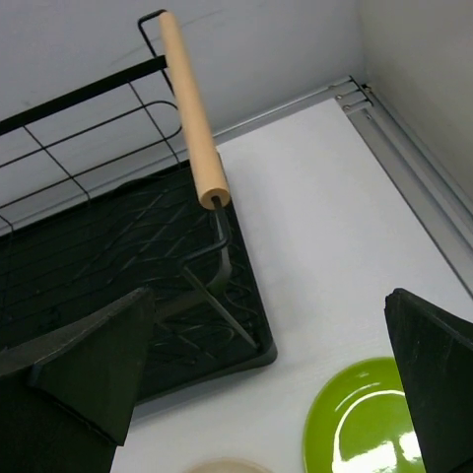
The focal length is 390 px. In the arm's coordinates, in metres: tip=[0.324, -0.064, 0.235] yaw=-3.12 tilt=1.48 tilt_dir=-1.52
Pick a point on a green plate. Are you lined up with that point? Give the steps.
Green plate: at (358, 429)
Going straight down, the gripper lands at: (346, 418)
Offset right in the picture ~ 0.009 m
Offset up in the picture ~ -0.009 m
Picture right, in the arm's axes = (cos(yaw), sin(yaw)) = (cos(-3.12), sin(-3.12)) = (-1.000, -0.022)
Picture up, in the arm's axes = (-sin(yaw), cos(yaw)) = (0.022, -1.000)
Move = offset right * picture right + offset up * picture up = 0.009 * (-1.000, -0.022) + (-0.009) * (0.022, -1.000) = (-0.009, 0.009) m
Target = tip + move = (0.324, -0.064) + (-0.009, 0.009) = (0.315, -0.055) m
Distance to move = sqrt((-0.009)**2 + 0.009**2) = 0.013 m
Lined up (within 0.02 m)? 0.013 < 0.02, so yes
